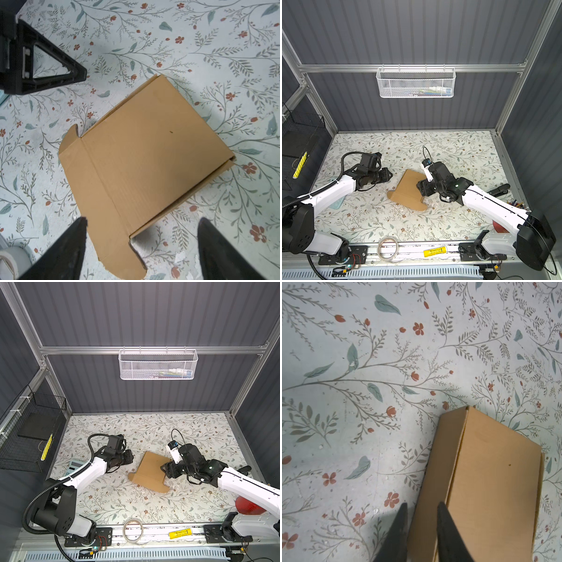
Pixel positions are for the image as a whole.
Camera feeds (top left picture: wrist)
The gap between the jaw tips and the box located at [144, 154] is about 0.118 metres.
